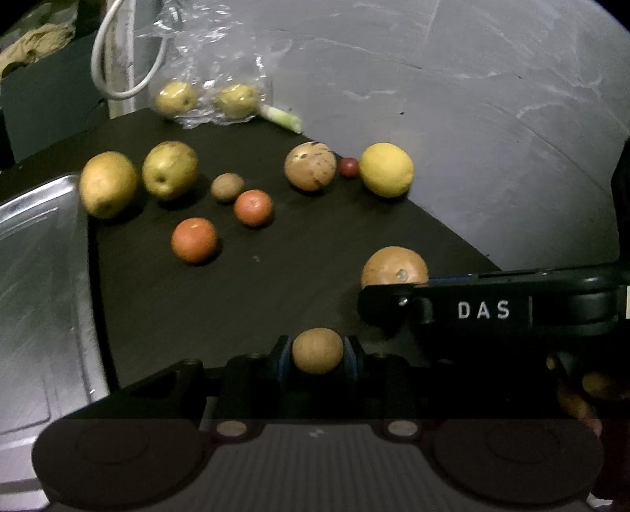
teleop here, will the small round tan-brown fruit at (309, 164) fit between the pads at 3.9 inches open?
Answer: Yes.
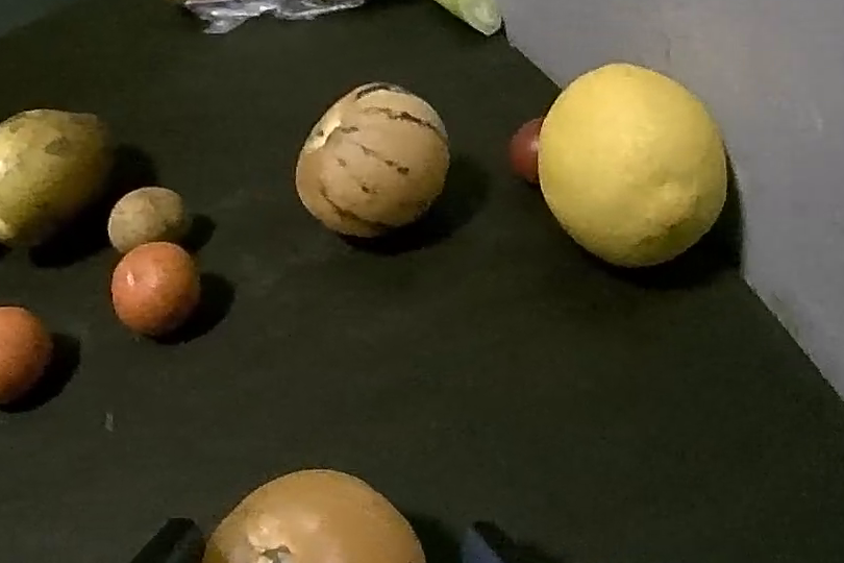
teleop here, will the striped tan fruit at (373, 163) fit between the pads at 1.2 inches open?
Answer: No.
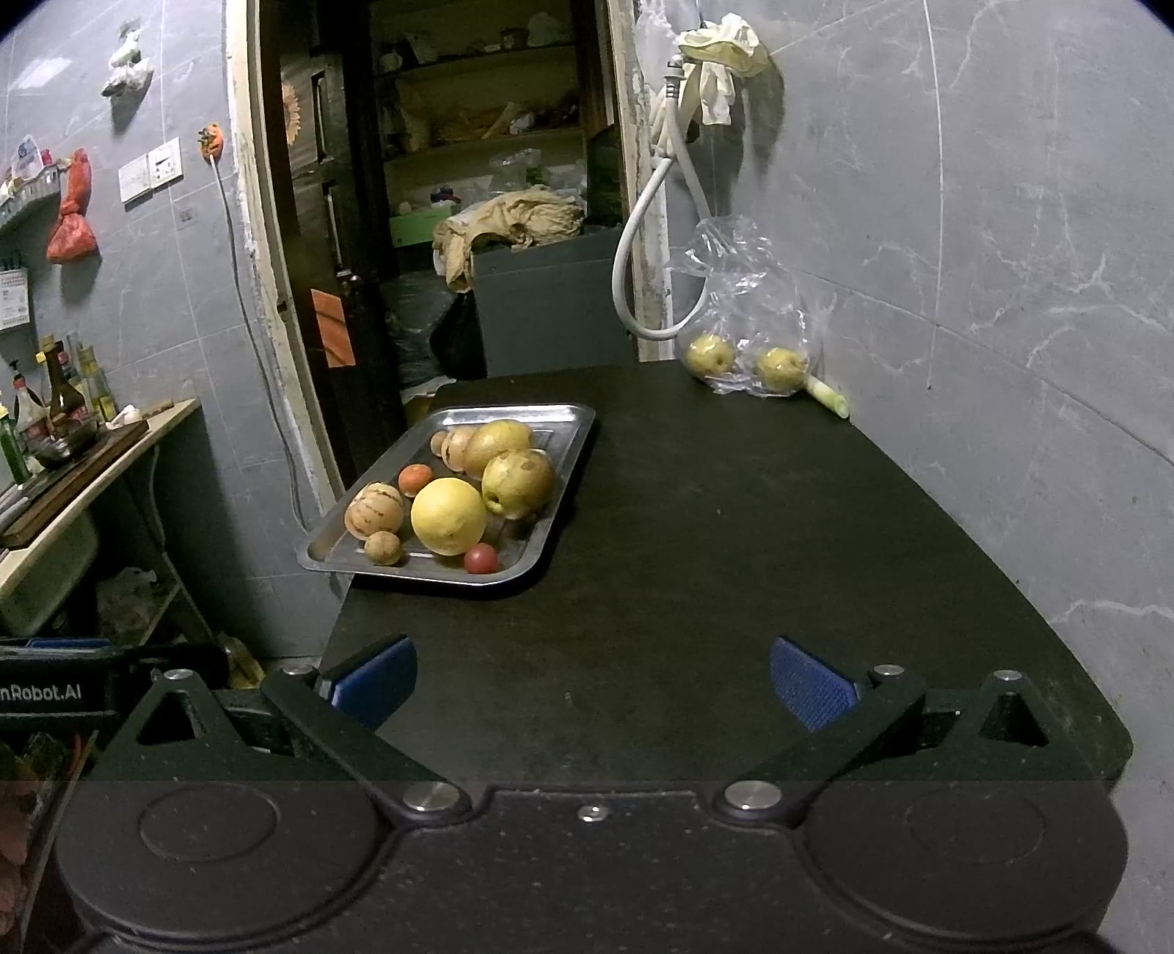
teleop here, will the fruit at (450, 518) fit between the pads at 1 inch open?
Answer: No.
